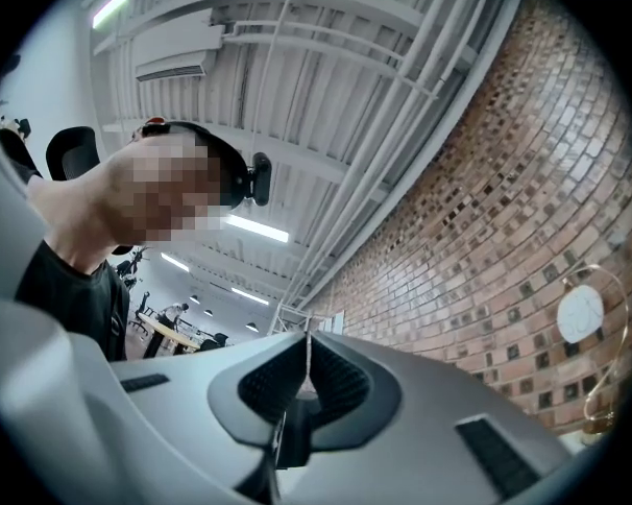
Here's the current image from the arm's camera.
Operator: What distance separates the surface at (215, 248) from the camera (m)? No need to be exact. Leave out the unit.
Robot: 3.7
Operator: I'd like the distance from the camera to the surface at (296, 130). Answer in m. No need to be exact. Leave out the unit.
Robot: 1.5
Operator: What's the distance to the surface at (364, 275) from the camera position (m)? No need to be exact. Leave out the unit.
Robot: 1.5
